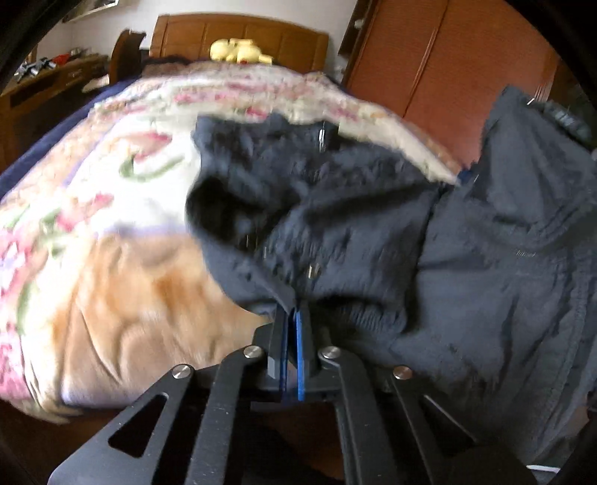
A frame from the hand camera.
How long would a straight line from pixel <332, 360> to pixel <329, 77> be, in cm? Approximately 196.0 cm.
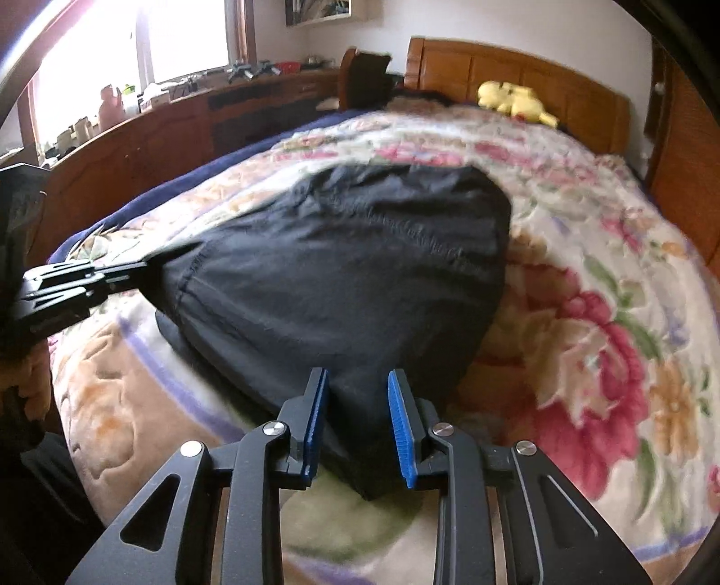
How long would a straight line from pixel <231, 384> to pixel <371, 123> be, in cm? Approximately 95.7 cm.
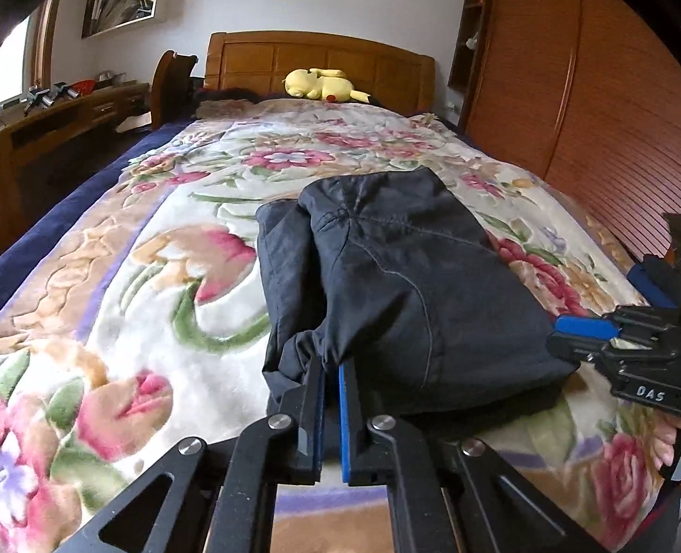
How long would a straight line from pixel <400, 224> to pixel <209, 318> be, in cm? Approximately 18.1 cm.
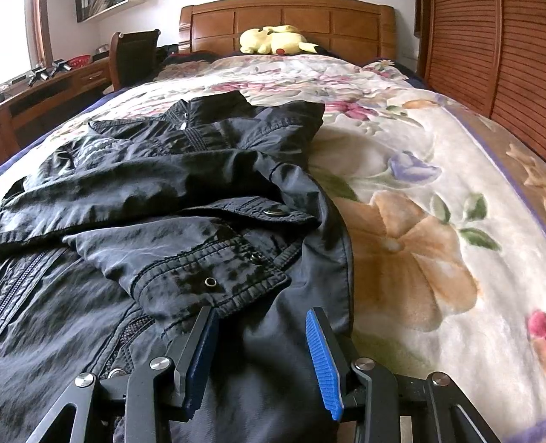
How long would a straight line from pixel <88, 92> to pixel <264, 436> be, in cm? Approximately 189.9 cm.
